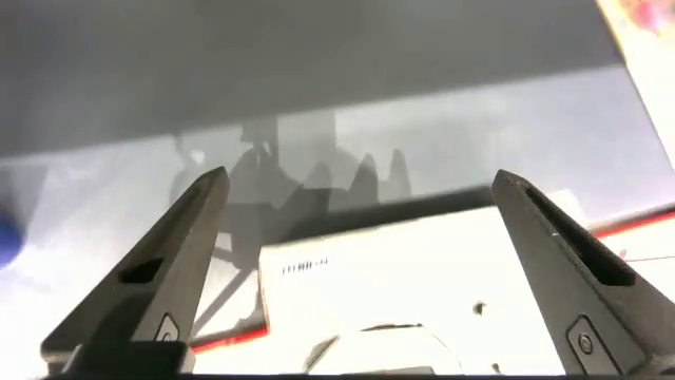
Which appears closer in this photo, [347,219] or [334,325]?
[334,325]

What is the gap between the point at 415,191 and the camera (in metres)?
0.252

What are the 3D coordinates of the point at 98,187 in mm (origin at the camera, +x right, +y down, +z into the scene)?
(-150, -5, 218)

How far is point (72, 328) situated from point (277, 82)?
0.217 metres

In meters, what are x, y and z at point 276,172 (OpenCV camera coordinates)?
(-0.041, -0.015, 0.239)

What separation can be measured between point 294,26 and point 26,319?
0.845 feet

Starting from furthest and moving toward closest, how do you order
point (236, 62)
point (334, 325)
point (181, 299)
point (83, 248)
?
point (236, 62), point (83, 248), point (334, 325), point (181, 299)

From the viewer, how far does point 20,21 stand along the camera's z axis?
0.762 ft

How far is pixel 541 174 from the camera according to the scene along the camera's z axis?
271 millimetres

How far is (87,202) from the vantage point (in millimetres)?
215

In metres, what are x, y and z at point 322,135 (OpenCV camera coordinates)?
(-0.010, -0.043, 0.251)

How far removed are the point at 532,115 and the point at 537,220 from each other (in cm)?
22.4

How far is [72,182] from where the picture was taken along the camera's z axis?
21.6 centimetres

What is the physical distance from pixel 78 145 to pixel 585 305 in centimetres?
27.1

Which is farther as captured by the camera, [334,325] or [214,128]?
[214,128]

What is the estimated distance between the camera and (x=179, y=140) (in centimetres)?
23.3

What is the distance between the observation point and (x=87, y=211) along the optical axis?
8.43 inches

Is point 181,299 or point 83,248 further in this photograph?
point 83,248

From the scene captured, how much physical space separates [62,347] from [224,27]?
248 millimetres

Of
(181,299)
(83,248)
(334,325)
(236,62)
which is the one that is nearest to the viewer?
(181,299)

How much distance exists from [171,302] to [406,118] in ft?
0.727

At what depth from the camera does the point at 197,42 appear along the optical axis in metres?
0.250

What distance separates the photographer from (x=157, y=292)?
0.246 feet
